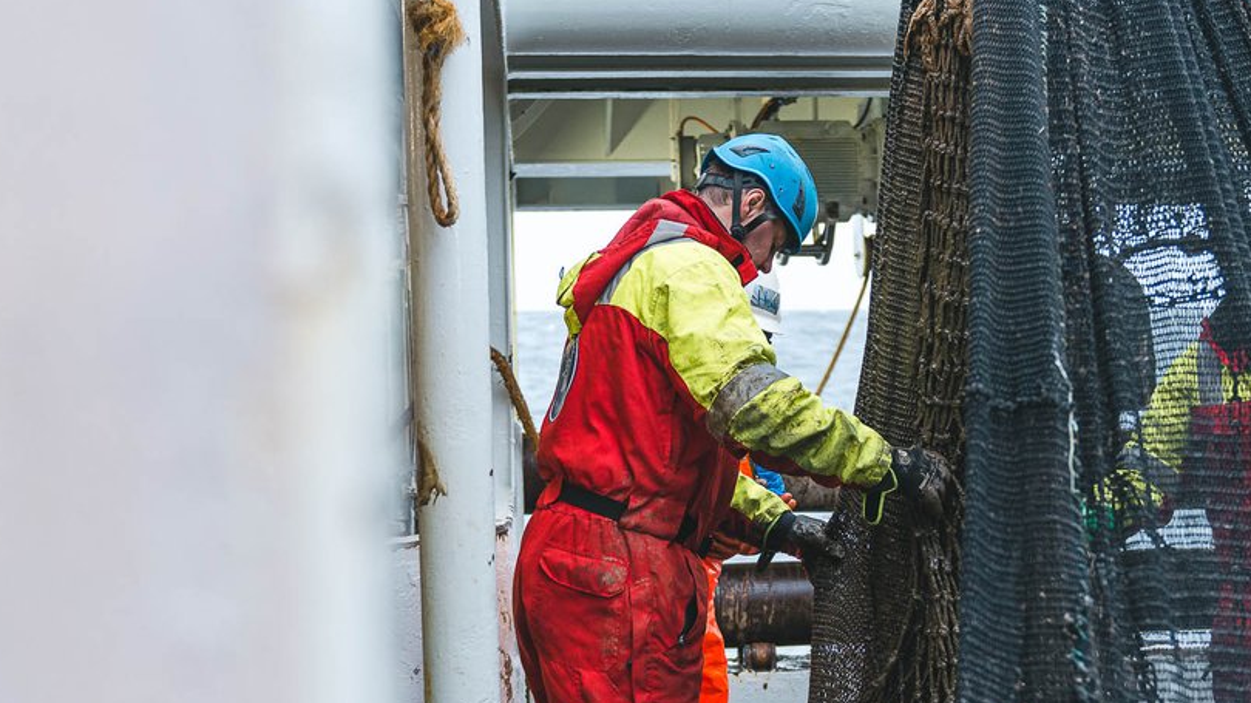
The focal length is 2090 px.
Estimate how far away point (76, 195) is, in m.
1.931
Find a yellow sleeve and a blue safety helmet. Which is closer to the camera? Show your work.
Yellow sleeve: pixel (752, 376), depth ≈ 403.2 cm
Blue safety helmet: pixel (771, 178), depth ≈ 446.8 cm
Compare the depths: 403.2 < 446.8
Answer: yellow sleeve
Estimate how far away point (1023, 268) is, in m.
3.137
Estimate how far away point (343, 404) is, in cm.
192.8
